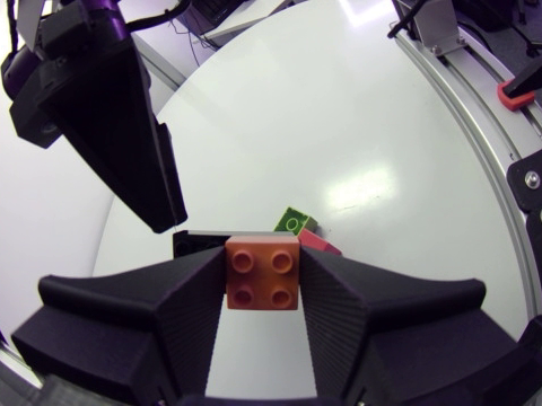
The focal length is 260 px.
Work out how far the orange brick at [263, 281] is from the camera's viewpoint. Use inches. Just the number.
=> 4.3
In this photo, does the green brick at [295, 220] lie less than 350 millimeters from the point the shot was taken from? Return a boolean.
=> true
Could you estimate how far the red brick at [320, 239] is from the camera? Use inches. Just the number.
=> 8.7
